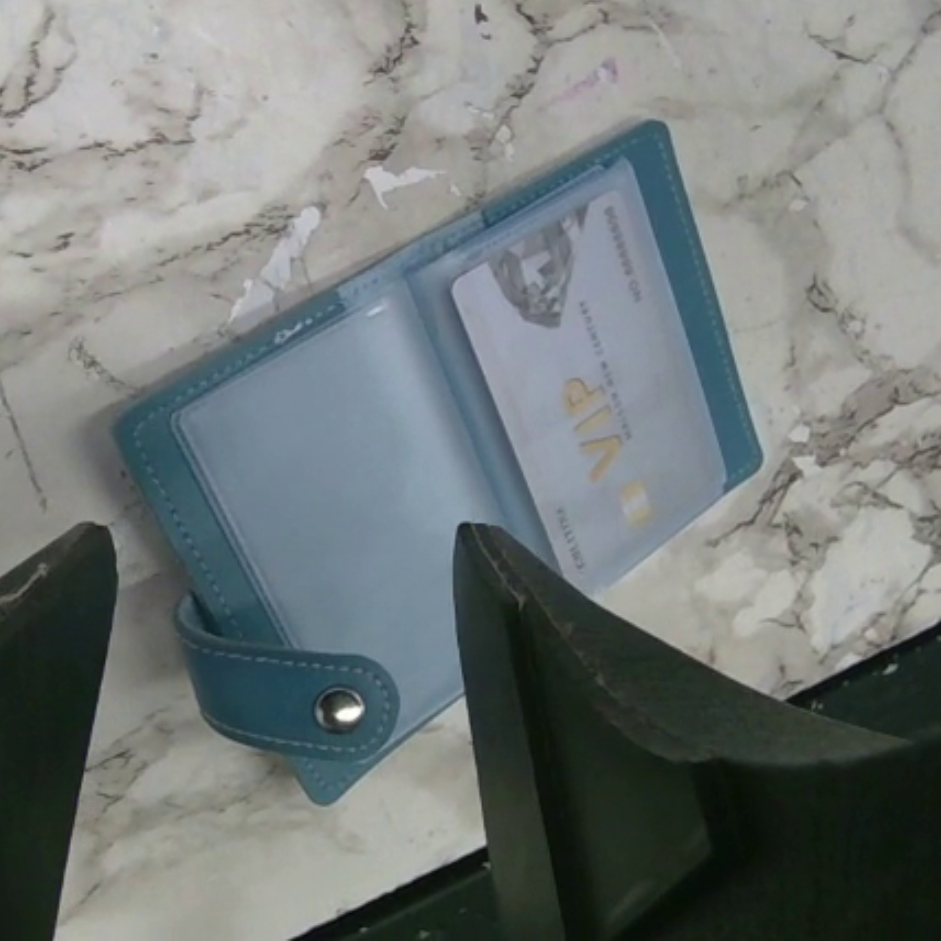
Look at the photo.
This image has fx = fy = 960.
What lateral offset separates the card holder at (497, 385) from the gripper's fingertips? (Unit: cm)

right 4.6cm

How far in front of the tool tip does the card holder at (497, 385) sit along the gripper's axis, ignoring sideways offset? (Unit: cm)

6.7cm

